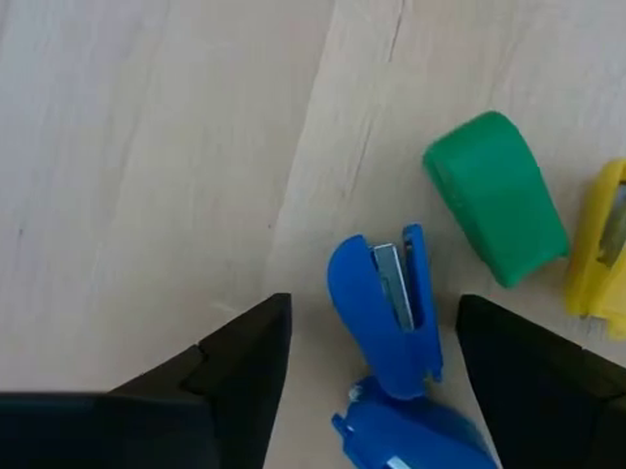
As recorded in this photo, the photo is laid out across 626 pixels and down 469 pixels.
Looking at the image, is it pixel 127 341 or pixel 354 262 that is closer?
pixel 354 262

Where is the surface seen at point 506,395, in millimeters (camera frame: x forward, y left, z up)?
(80, -38, -31)

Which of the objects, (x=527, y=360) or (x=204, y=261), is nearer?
(x=527, y=360)

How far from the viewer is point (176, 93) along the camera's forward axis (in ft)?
0.390

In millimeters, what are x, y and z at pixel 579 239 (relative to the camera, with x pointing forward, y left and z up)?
(101, -66, -1)

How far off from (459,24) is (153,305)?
112 millimetres

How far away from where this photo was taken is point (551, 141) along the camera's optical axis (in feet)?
0.346

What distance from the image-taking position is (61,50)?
12.4 centimetres

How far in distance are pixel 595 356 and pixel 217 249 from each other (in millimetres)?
89

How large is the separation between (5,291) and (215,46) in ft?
0.300

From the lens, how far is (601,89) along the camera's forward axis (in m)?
0.104

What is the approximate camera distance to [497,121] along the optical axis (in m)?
0.091

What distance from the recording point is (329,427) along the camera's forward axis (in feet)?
0.364

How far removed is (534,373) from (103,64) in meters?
0.131

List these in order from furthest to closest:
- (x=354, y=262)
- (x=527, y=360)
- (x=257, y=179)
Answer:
1. (x=257, y=179)
2. (x=354, y=262)
3. (x=527, y=360)

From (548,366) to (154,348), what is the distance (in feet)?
0.318

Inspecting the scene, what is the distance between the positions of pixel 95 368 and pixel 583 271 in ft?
0.424

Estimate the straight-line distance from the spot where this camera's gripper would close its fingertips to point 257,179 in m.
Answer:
0.047

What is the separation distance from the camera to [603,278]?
0.089m

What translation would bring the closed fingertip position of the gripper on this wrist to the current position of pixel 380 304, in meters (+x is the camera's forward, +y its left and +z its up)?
(-0.015, 0.001, 0.005)

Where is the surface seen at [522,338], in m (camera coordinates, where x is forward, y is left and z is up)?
(0.077, -0.039, -0.019)

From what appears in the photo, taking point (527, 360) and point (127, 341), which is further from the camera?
point (127, 341)

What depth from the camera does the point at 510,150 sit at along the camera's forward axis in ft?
0.299

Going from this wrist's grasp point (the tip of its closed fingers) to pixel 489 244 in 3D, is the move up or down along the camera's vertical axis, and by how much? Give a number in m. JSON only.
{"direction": "up", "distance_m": 0.018}

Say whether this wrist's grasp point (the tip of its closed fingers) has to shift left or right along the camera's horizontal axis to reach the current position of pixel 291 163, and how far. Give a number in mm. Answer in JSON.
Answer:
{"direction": "left", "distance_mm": 21}

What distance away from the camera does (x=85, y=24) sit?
12.3 cm

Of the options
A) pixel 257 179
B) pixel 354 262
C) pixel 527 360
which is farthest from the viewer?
pixel 257 179
